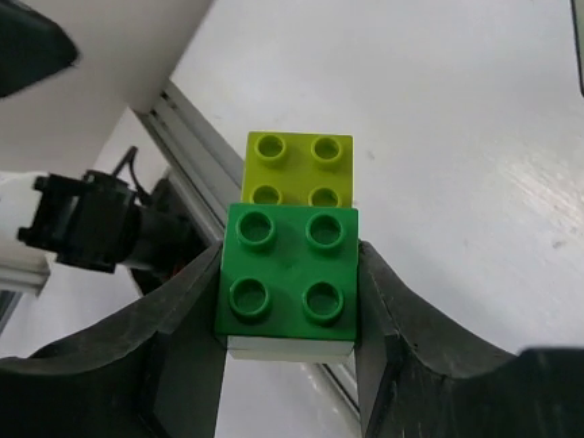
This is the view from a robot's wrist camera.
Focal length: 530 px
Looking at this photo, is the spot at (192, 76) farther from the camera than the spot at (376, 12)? Yes
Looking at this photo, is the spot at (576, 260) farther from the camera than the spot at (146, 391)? Yes
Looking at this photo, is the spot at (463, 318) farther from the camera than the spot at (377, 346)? Yes
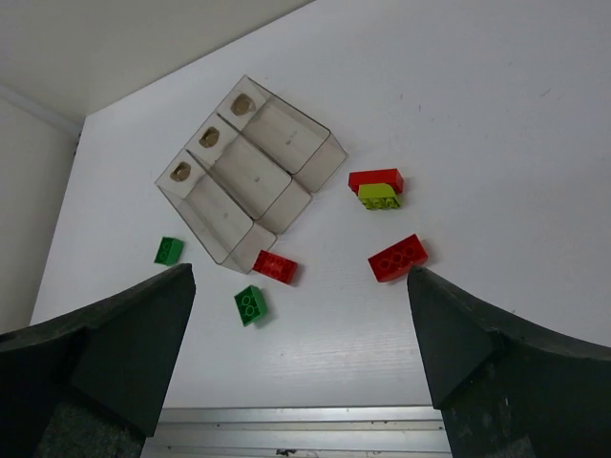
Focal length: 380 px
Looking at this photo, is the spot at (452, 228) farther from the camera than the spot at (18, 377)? Yes
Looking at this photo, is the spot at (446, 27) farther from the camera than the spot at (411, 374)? Yes
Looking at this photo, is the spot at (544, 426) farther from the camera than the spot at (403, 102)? No
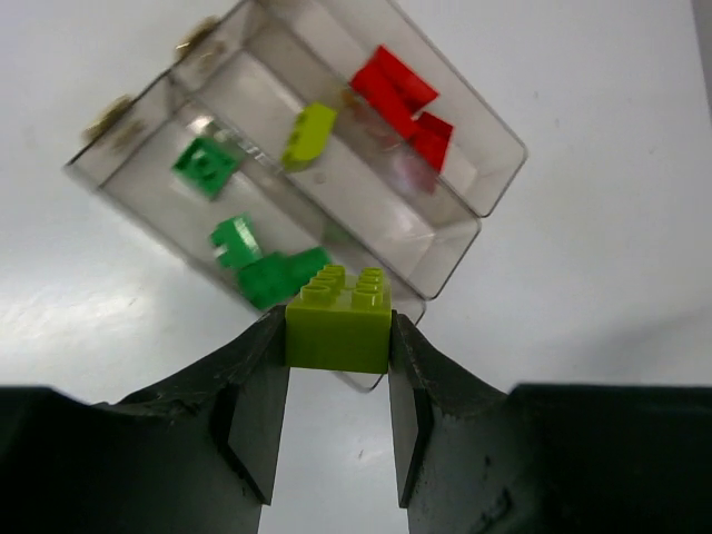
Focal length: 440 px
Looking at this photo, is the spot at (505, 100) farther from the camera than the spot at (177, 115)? Yes
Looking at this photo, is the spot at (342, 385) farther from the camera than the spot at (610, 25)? No
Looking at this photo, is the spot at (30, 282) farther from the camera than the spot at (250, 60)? No
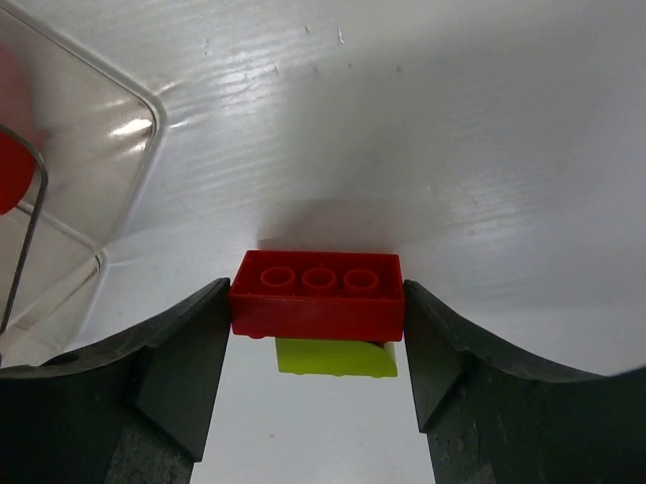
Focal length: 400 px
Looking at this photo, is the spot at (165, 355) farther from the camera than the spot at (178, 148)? No
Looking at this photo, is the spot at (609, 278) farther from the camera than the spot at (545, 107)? Yes
